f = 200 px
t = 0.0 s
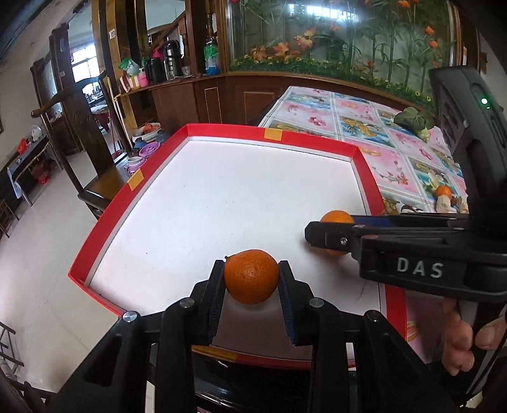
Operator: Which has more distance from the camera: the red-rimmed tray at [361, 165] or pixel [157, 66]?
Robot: pixel [157, 66]
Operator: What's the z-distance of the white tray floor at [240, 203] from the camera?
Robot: 7.6 inches
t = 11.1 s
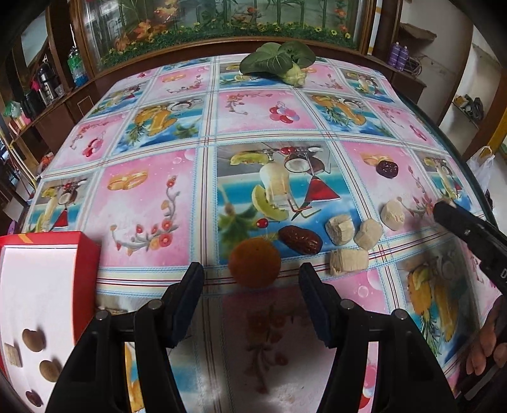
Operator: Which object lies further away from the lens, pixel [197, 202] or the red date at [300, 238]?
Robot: pixel [197, 202]
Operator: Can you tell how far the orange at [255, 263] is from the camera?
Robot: 4.4 inches
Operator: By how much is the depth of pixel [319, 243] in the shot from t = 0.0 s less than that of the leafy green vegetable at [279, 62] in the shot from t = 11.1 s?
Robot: 5.1 inches
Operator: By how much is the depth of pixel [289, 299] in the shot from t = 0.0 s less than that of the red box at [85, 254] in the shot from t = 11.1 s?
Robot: 1.1 inches
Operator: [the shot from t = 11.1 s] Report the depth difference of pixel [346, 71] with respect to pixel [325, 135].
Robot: 5.3 inches
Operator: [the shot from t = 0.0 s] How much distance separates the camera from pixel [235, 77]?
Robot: 45.6 inches
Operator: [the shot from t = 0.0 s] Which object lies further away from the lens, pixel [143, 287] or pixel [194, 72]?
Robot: pixel [194, 72]
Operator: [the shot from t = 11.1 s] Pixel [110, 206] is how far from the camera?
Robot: 6.3 inches
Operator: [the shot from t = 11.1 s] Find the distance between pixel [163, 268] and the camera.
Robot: 5.2 inches
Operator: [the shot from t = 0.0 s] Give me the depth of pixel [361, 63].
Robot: 34.6 inches
